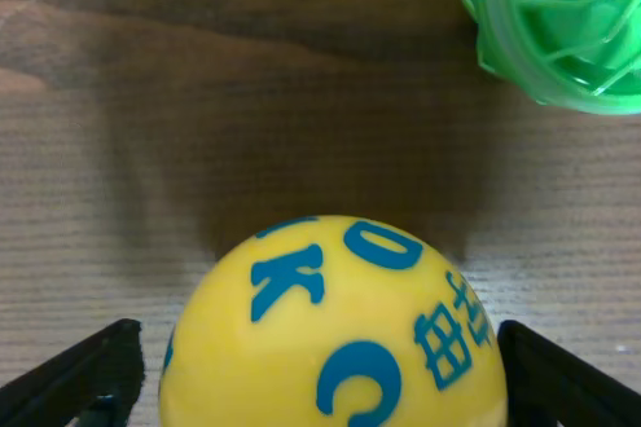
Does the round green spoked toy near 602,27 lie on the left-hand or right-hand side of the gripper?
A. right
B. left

A

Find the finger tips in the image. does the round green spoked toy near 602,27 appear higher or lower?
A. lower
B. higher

B

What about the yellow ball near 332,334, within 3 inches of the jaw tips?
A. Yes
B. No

A

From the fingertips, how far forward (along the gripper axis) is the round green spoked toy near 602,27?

7 millimetres

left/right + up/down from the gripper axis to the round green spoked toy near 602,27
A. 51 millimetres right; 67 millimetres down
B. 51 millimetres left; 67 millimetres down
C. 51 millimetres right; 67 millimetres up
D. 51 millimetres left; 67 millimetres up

C

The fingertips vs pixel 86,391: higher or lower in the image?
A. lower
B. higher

B

